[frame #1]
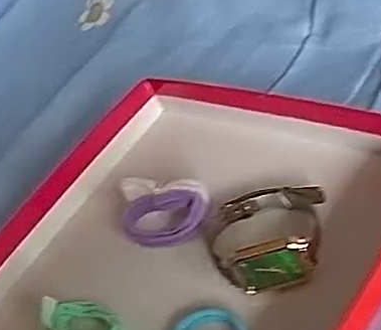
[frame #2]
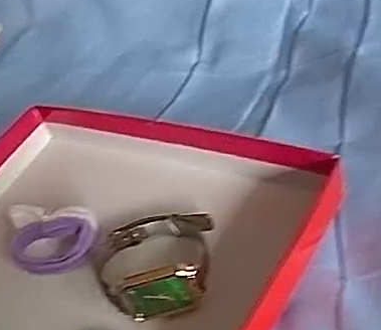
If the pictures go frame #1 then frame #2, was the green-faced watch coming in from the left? No.
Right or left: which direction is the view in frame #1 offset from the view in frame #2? Left.
